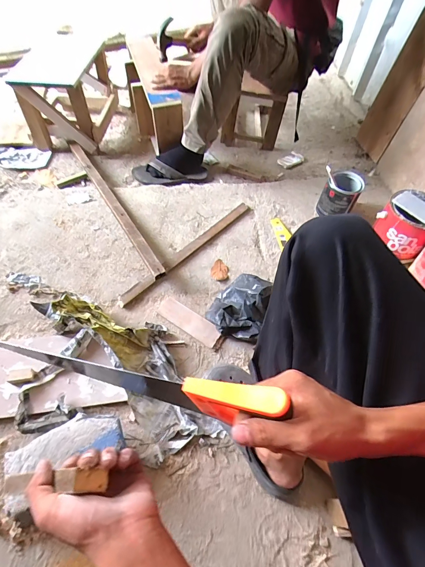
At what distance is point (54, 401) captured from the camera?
0.689 m

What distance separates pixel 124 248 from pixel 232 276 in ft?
1.081

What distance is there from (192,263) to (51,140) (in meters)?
0.814

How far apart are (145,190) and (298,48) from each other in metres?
0.638

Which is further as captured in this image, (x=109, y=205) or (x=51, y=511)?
(x=109, y=205)

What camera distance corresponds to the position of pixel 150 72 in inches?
44.69

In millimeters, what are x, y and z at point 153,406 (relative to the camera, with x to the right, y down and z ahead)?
(-129, 267, 697)

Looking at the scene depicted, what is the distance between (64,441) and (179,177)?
2.873 feet

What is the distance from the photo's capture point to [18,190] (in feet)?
3.584

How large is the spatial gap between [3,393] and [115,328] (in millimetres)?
266

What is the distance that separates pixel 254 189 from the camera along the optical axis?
1.120 meters

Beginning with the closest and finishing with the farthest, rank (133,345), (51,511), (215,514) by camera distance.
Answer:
1. (51,511)
2. (215,514)
3. (133,345)

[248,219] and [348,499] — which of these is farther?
[248,219]

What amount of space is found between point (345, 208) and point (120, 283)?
71.8 cm

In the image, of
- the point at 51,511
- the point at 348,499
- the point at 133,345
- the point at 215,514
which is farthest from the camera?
the point at 133,345

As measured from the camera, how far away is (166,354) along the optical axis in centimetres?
75.4

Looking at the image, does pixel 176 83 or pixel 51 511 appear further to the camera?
pixel 176 83

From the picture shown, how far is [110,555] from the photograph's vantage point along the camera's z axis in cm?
25.0

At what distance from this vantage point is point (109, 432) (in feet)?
1.992

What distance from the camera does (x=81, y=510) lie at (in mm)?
264

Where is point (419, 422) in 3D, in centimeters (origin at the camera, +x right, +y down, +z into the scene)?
(18.3, 12.3, 28.3)

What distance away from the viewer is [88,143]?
1168 mm

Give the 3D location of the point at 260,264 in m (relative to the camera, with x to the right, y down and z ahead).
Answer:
(0.140, -0.055, 0.940)
